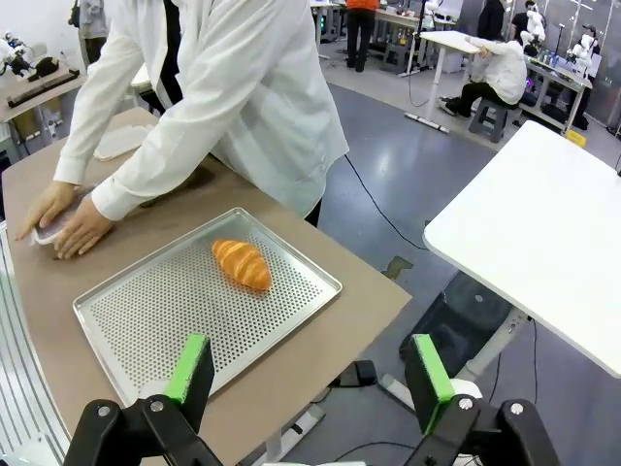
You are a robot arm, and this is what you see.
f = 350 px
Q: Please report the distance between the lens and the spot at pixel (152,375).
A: Approximately 47.4 cm.
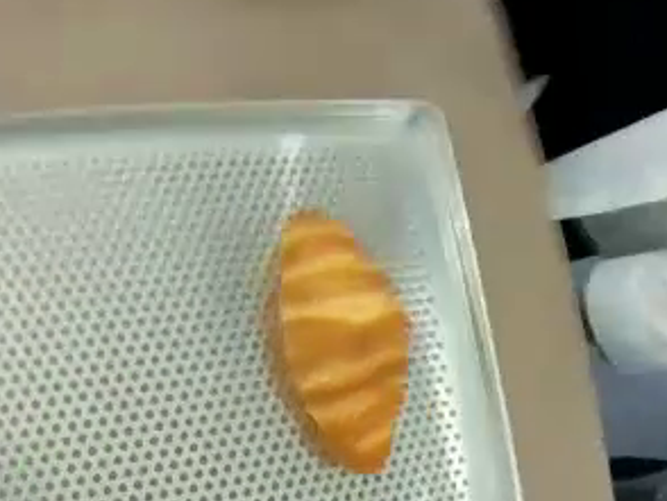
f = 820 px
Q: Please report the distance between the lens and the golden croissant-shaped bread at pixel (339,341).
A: Approximately 41.5 cm.
